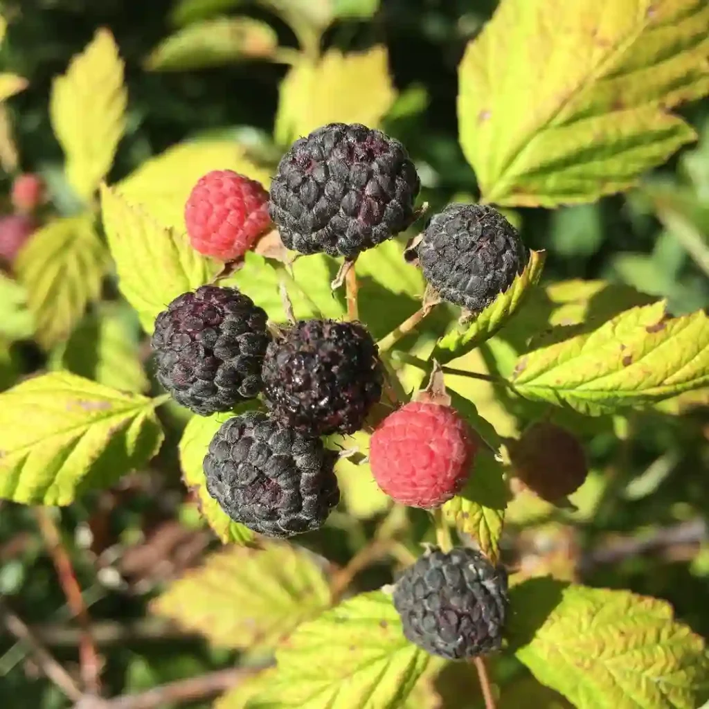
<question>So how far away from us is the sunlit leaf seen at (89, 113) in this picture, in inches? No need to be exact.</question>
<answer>8 in or so.</answer>
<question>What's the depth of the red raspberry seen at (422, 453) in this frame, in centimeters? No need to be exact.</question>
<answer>It's 12 cm away.</answer>
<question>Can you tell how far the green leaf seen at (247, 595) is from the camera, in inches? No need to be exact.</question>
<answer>It's about 7 in away.</answer>
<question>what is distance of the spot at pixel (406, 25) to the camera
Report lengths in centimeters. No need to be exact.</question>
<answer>The spot at pixel (406, 25) sits about 22 cm away.</answer>
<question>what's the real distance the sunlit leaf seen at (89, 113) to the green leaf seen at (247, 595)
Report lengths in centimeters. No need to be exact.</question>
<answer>Looks like 8 cm.</answer>
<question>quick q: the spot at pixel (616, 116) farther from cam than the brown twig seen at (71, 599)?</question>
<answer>No</answer>
